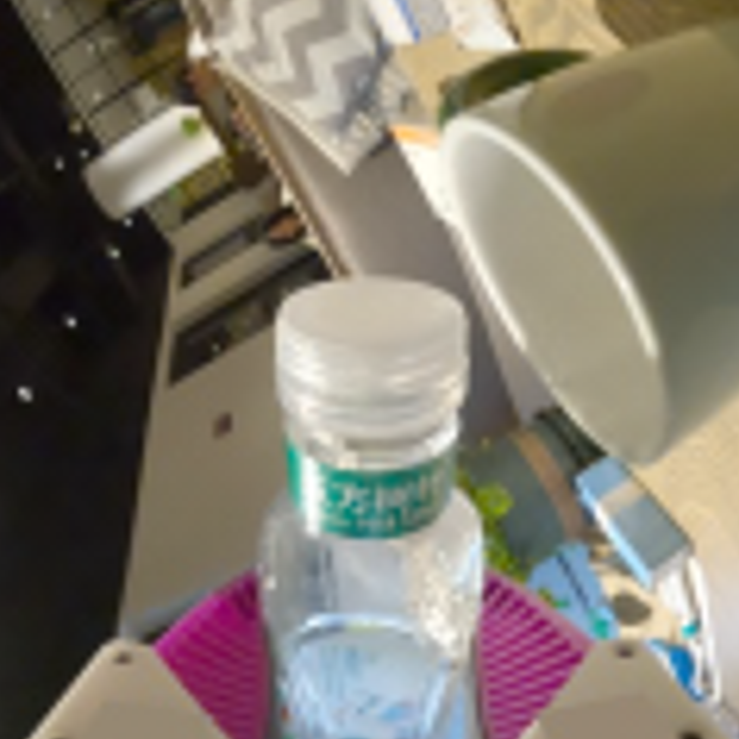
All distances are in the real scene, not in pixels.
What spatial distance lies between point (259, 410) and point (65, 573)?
4.649ft

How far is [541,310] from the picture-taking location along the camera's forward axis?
144 millimetres

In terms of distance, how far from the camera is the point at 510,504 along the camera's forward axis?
463 mm

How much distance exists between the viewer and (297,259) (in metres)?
4.513

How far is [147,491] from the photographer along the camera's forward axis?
279.6 cm

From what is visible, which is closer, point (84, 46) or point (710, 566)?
point (710, 566)

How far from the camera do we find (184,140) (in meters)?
4.420

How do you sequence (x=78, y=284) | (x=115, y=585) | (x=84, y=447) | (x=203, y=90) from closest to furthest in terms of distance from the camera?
(x=203, y=90)
(x=115, y=585)
(x=84, y=447)
(x=78, y=284)

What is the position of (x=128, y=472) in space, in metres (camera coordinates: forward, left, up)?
(3.231, 1.541, -0.668)

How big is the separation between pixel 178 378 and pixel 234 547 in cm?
201.9

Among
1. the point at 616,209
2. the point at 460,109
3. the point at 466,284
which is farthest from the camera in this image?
the point at 466,284

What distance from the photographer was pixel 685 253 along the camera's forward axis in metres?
0.077

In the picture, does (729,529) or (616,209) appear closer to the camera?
(616,209)

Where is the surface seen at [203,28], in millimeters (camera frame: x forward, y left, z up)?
(1082, 399, 814)

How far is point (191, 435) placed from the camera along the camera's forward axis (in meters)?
3.049

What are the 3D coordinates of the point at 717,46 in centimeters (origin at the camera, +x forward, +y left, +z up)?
(8.6, -7.7, 7.1)

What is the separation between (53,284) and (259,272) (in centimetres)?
183.7

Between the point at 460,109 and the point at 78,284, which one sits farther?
the point at 78,284

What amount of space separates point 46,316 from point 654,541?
4414mm

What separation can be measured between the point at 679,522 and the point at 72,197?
5598mm

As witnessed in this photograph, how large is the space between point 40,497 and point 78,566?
1.543 ft

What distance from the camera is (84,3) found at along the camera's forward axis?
14.034ft

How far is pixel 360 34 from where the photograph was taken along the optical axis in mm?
858
